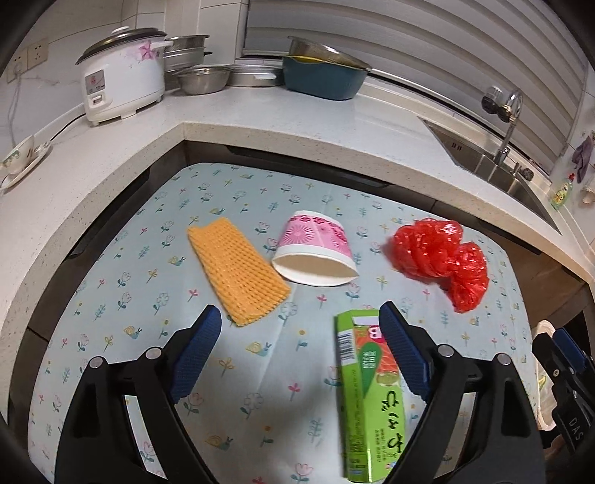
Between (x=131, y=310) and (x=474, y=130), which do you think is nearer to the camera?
(x=131, y=310)

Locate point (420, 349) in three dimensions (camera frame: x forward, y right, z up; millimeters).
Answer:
(71, 47, -41)

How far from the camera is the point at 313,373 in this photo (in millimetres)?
179

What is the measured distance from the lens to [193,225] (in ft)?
0.924

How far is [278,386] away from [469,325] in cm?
24.4

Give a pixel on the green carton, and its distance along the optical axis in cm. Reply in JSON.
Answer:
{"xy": [366, 391], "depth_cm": 14.9}

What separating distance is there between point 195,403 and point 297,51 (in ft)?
2.459

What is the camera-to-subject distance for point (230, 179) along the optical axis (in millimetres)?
361

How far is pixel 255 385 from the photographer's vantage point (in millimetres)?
166

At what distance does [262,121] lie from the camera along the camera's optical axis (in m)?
0.368

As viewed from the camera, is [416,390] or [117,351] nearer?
[416,390]

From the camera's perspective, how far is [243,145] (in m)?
0.366

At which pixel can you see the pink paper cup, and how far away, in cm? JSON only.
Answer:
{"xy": [316, 248], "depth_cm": 22.6}

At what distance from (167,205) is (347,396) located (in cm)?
33.5

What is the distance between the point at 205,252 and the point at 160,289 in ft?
0.222

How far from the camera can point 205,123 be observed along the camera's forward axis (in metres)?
0.347

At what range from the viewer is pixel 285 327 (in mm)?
207

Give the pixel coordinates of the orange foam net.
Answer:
[238,272]

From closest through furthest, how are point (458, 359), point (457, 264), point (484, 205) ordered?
1. point (458, 359)
2. point (457, 264)
3. point (484, 205)

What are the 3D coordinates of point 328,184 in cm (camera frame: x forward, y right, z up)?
(37.8, 5.1, 9.7)
